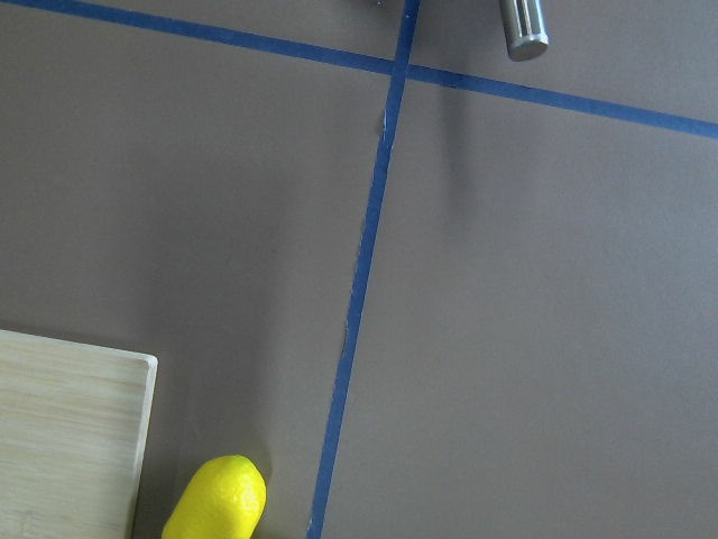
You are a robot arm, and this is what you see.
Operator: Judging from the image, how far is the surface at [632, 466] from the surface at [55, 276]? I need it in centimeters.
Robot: 42.8 centimeters
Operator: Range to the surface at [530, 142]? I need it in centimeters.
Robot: 36.3 centimeters
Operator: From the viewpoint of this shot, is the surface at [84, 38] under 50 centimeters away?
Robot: Yep
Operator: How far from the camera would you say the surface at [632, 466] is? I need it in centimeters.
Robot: 37.2 centimeters
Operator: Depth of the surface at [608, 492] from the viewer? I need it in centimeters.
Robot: 37.2 centimeters
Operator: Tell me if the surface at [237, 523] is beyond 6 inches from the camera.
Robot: Yep
